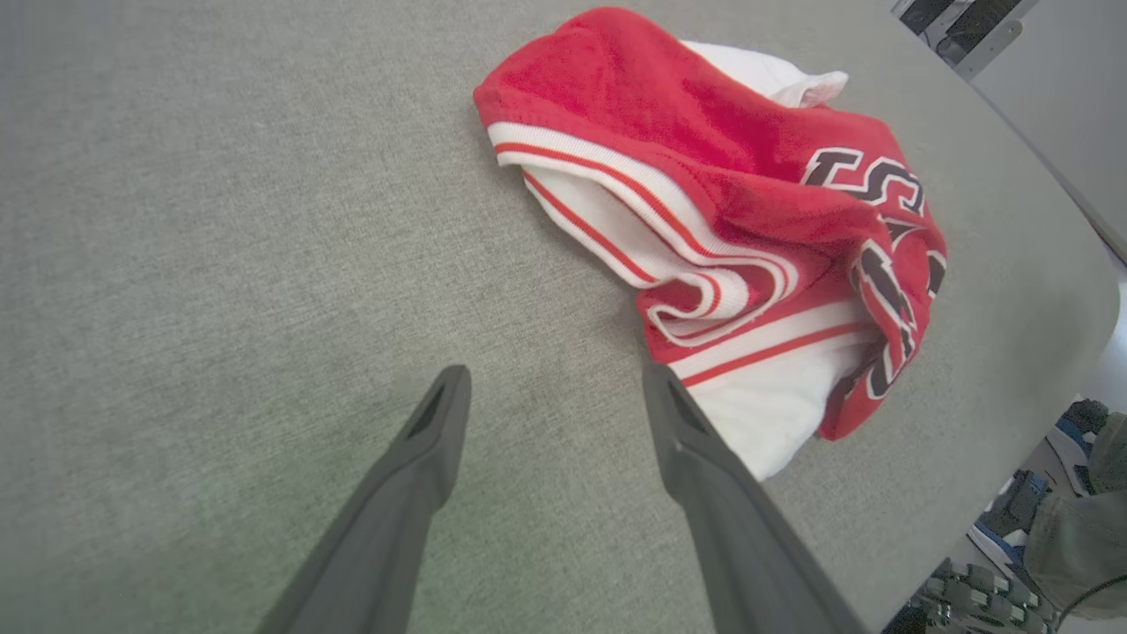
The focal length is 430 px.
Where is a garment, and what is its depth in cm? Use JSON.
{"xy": [784, 269], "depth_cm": 15.0}
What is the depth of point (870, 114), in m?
0.306
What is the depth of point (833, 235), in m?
0.143
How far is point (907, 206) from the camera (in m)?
0.177
